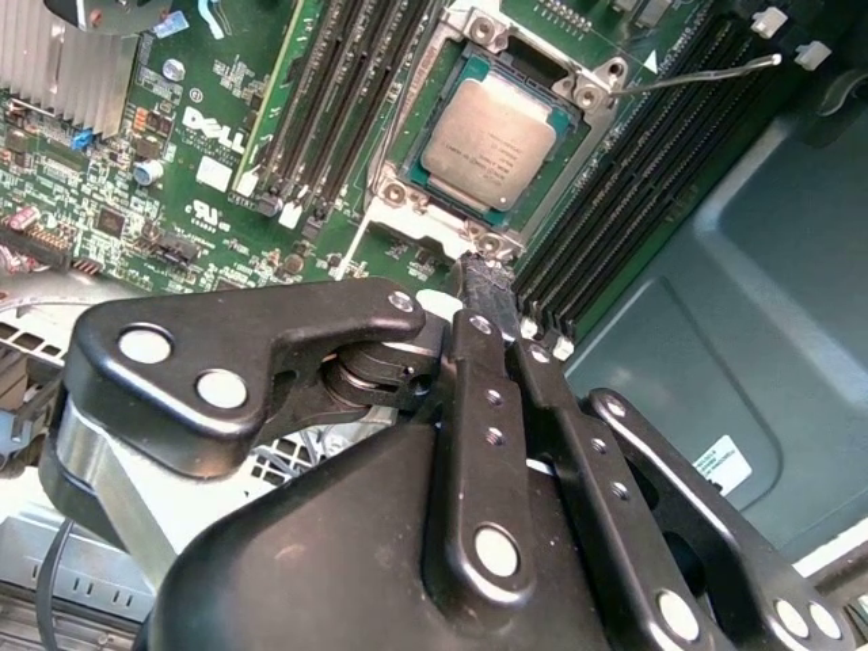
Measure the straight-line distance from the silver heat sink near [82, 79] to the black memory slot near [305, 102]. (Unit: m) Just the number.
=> 0.084
